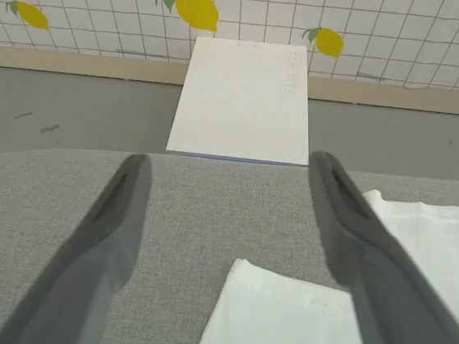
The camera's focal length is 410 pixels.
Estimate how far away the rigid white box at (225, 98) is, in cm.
70.5
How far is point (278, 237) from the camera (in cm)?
29.8
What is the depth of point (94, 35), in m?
0.853
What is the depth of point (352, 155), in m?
0.813
